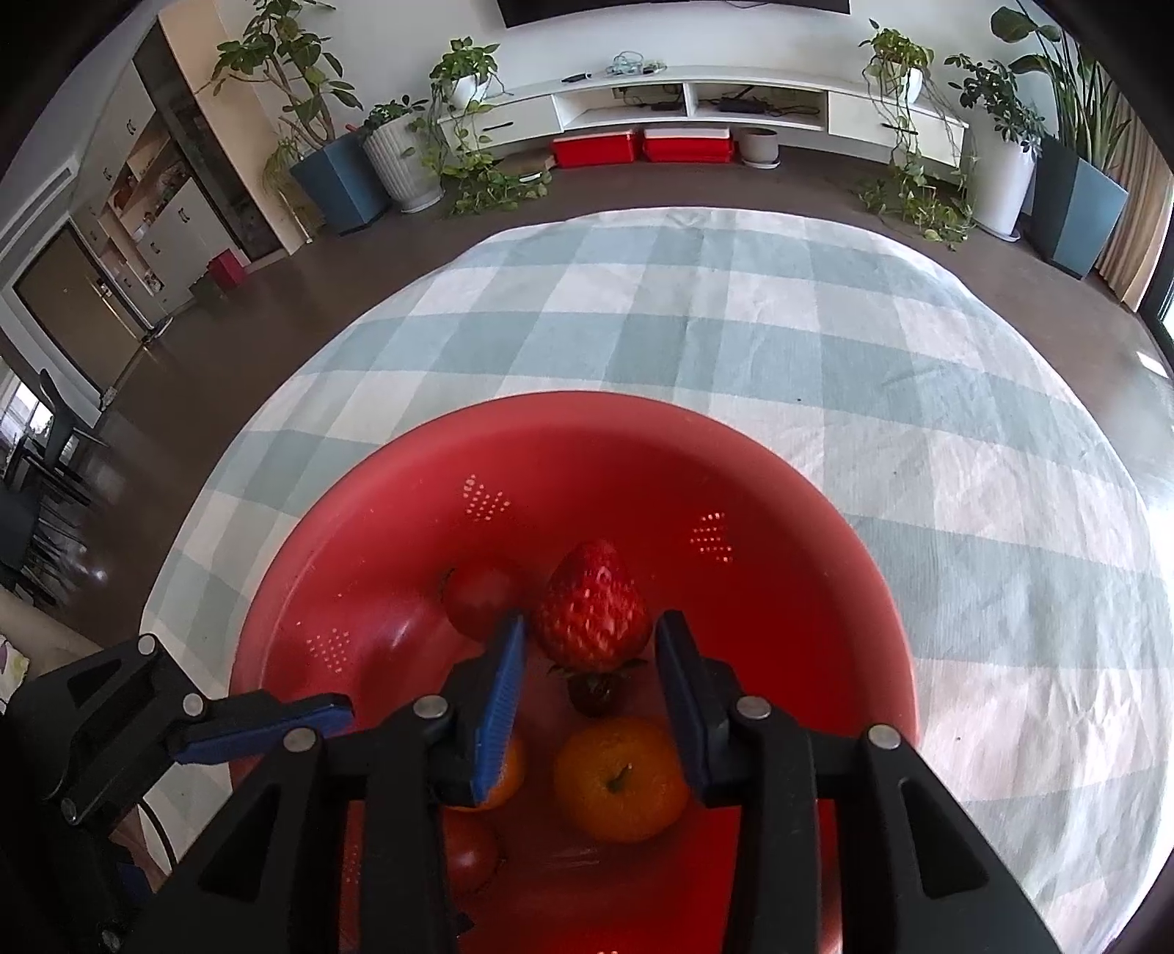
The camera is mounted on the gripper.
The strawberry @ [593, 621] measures 3.0 centimetres across.
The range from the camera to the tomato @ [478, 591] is 14.6 centimetres.
